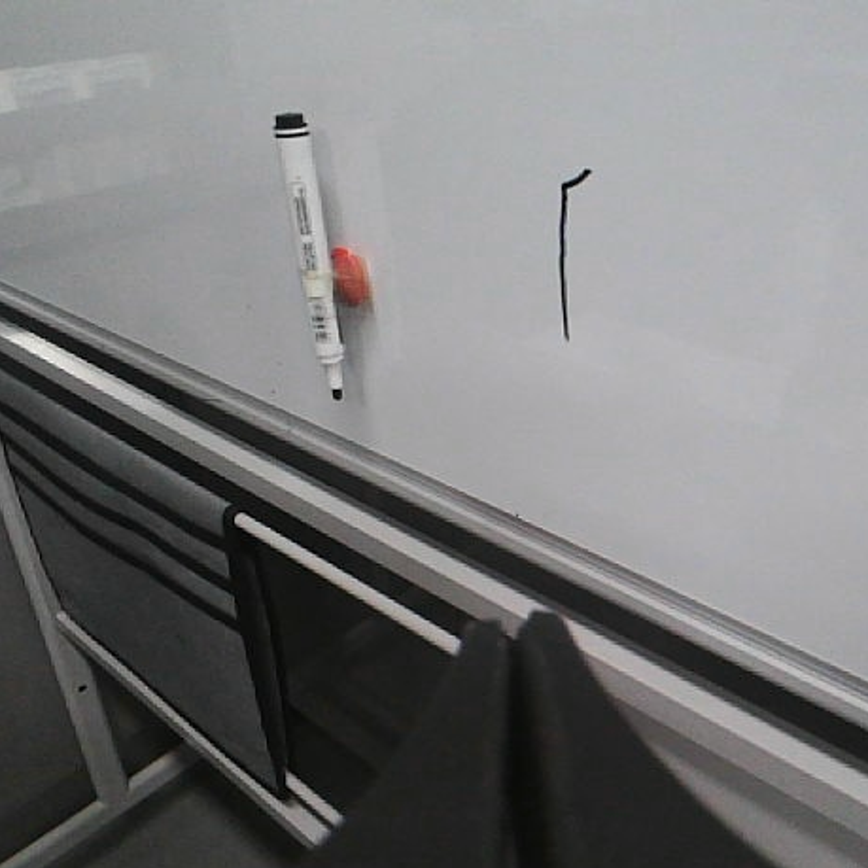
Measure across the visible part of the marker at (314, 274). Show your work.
Physical size ≈ 13.5 cm
Edge pixels: (289, 114), (335, 398)
Size in the image = √((335 − 289)² + (398 − 114)²) = 288 px
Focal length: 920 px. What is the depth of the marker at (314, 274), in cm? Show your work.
Depth = focal length × physical size ÷ size in the image = 920 × 13.5 ÷ 288 = 43.1 cm
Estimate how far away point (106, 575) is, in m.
0.847
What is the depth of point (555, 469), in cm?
40.5
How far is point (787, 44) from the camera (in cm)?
27.1
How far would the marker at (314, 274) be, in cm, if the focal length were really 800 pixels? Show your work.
Depth = focal length × physical size ÷ size in the image = 800 × 13.5 ÷ 288 = 37.5 cm
